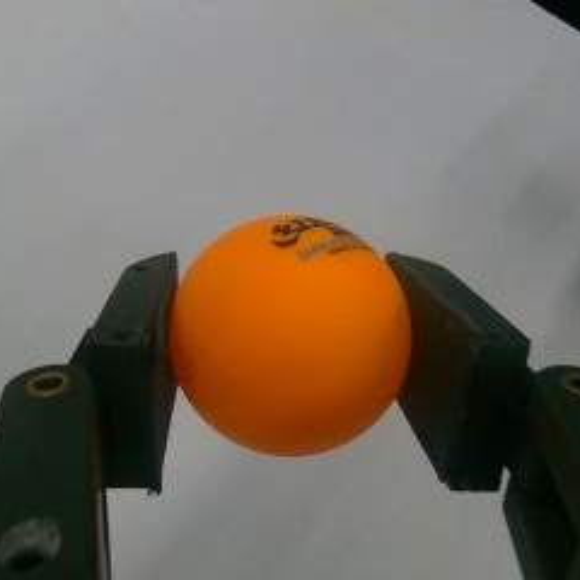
[INFO] the orange ball @ (x=288, y=315)_width (centimeters): 4.0
